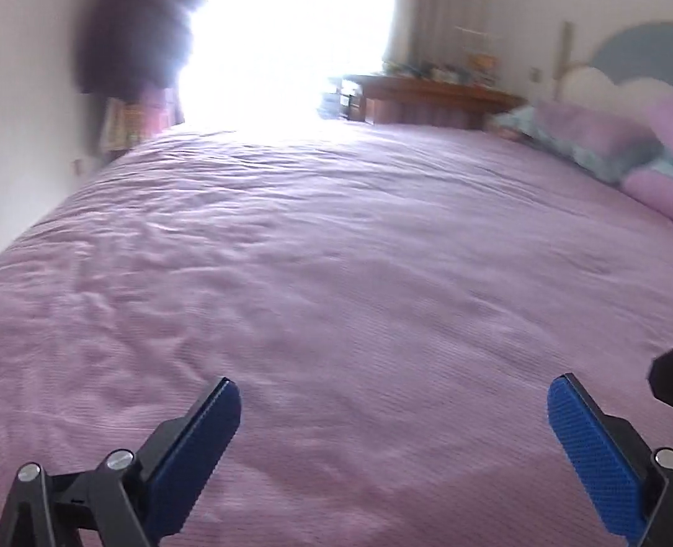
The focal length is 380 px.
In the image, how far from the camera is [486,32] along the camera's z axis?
2232 millimetres

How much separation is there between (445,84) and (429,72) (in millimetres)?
310

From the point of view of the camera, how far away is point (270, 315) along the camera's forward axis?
0.328m

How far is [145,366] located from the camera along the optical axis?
26.5cm

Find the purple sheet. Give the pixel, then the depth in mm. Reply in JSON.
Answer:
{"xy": [330, 262], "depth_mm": 415}

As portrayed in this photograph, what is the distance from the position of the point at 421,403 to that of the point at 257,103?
9.147 feet

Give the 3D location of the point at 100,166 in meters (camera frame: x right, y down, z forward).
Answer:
(-1.462, -0.630, 1.940)

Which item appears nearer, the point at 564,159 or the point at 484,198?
the point at 484,198

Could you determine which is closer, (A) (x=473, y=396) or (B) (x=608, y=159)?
(A) (x=473, y=396)

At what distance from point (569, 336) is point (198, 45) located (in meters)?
2.446

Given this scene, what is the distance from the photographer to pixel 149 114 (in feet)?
6.367

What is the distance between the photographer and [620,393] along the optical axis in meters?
0.247

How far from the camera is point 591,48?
137.2 centimetres

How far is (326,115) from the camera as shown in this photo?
2.182 metres

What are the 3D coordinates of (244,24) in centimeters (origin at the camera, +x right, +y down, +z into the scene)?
(-75.1, -180.4, 232.1)

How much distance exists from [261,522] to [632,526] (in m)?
0.180

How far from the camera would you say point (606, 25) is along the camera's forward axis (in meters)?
1.220

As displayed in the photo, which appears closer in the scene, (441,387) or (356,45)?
(441,387)
